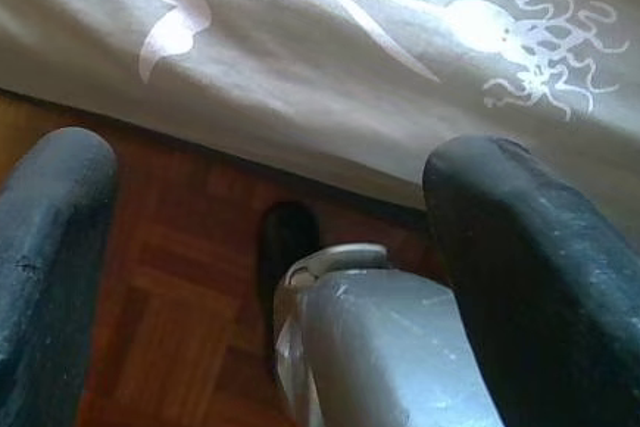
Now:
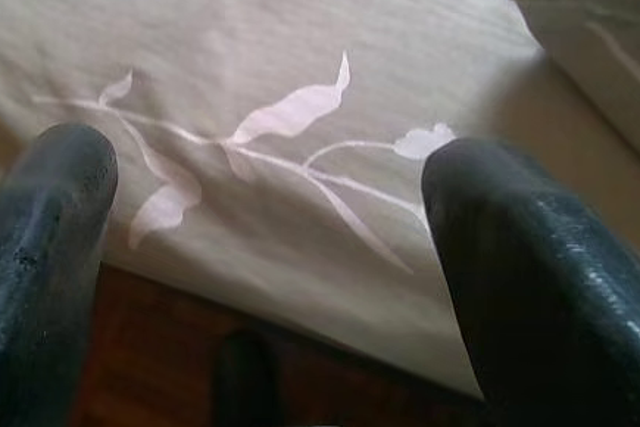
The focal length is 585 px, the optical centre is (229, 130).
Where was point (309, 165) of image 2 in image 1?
out of view
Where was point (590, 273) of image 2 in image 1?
on the gripper
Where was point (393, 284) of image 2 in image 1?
[419, 97]
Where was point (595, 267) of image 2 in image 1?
on the gripper
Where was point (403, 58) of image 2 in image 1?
out of view
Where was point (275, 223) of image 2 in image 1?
[291, 39]
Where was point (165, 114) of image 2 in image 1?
out of view
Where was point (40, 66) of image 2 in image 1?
out of view
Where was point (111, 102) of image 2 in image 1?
out of view
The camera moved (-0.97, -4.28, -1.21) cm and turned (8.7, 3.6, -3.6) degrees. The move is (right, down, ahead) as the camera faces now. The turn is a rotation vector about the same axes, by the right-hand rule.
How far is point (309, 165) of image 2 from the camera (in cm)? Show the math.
Same point in image 1: out of view, so can't triangulate
Estimated depth ≈ 27.2 cm
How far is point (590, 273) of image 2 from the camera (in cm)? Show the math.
Same point in image 1: it moves with the camera, so can't triangulate
Estimated depth ≈ 6.1 cm
